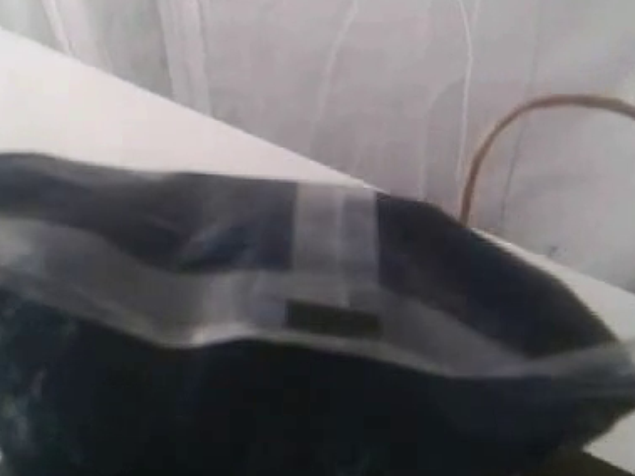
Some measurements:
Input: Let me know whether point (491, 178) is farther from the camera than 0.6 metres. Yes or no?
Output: Yes.
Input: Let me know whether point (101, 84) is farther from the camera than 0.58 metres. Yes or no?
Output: Yes.
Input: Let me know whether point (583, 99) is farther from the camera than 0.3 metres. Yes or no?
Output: Yes.
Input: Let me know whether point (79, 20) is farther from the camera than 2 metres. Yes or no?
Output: No.
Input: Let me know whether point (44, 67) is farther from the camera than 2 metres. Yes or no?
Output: No.
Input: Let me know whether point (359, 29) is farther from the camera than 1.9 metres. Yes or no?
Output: No.
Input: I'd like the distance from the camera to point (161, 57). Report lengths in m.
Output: 1.016
